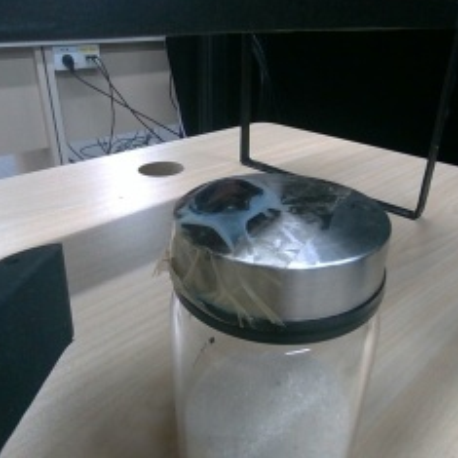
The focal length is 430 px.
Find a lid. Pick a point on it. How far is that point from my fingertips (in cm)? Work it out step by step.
Where the fingertips would meet: at (269, 252), depth: about 11.4 cm
Lid: at (281, 238), depth: about 9.4 cm
Ahead = object depth - fingertip depth = 9.4 - 11.4 = -2.0 cm
Right of the fingertips: about 0.1 cm
Down from the fingertips: about -0.4 cm
Total distance = sqrt(ahead^2 + right^2 + down^2) = sqrt((-2.0)^2 + 0.1^2 + (-0.4)^2) = 2.0 cm
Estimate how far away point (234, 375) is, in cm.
10.1
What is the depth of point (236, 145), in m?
0.54
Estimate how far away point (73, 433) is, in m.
0.17
